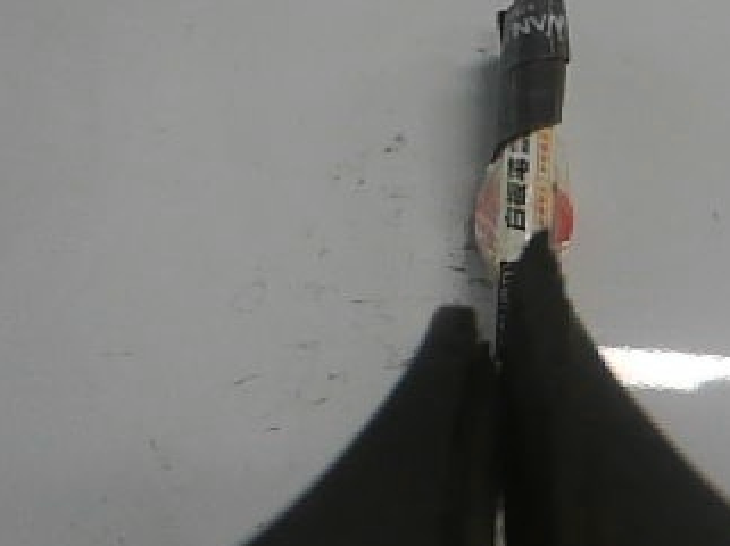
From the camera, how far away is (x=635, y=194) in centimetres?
33.9

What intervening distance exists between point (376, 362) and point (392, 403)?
0.240m

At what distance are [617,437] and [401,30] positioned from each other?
28.0cm

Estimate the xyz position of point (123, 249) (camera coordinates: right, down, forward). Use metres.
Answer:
(-0.073, -0.008, 0.357)

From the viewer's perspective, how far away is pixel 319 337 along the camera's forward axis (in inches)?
13.61

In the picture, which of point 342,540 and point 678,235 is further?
point 678,235

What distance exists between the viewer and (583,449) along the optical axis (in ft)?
0.290

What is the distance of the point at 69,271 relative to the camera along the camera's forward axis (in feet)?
1.174

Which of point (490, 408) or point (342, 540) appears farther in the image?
point (490, 408)

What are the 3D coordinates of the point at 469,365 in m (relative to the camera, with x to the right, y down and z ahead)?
(0.010, 0.009, 0.108)

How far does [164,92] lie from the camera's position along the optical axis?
14.24 inches

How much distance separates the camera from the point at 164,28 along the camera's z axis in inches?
14.35

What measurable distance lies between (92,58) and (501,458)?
288 millimetres

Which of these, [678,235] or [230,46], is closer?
[678,235]

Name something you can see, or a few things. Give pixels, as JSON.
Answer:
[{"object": "marker", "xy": [528, 149]}]

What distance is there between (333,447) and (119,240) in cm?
9.1

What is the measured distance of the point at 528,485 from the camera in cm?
10.0

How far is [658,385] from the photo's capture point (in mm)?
331
